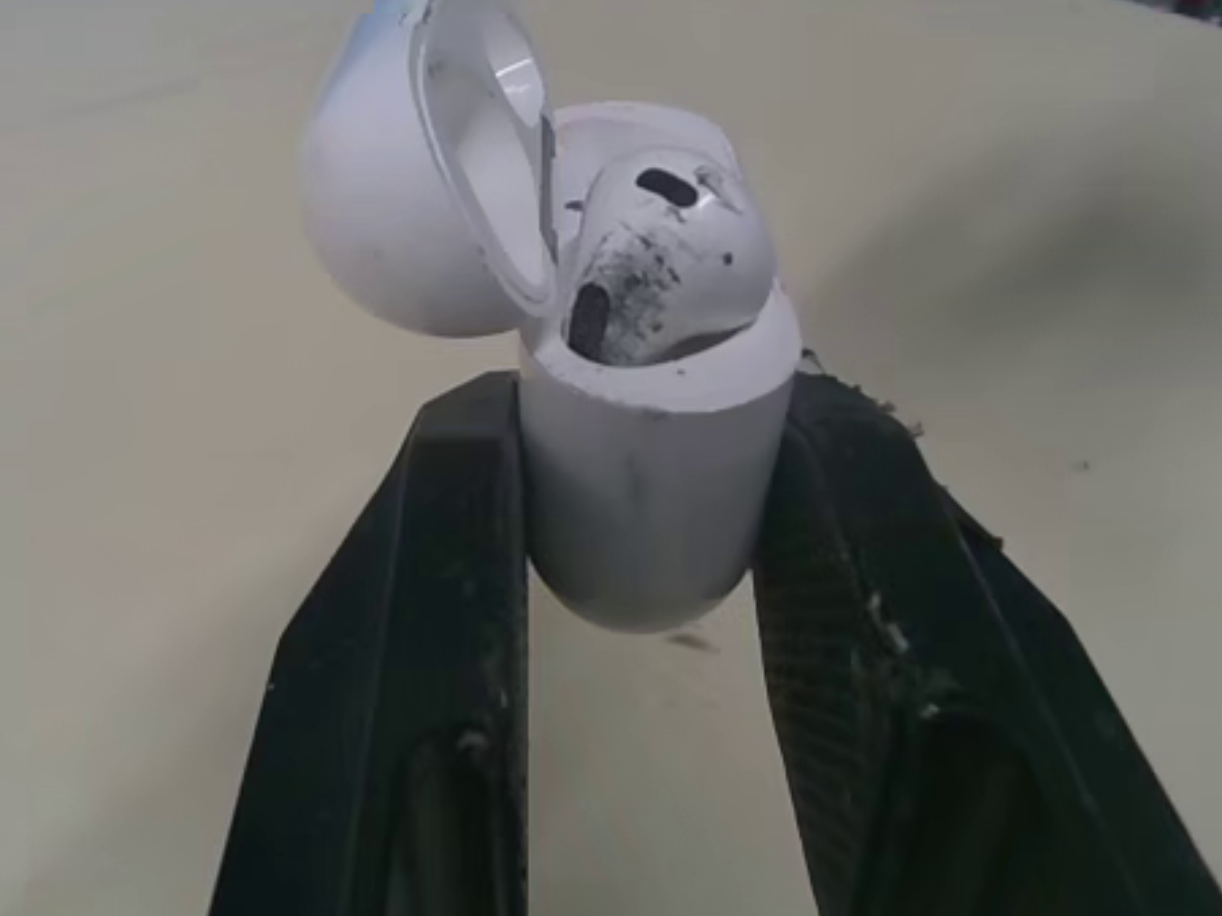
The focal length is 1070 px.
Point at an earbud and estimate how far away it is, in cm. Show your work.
Position in the image: (670, 269)
Endpoints: (670, 150), (670, 359)
Span in pixels = 359 − 150 = 209 px
Real span ≈ 1.5 cm
Distance from the camera = focal length × real span / span in pixels = 1070 × 1.5 / 209 = 7.7 cm
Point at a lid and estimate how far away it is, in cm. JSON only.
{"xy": [429, 134], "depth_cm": 6.7}
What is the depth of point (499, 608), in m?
0.06
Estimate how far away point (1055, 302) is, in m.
0.29
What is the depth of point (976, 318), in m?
0.28
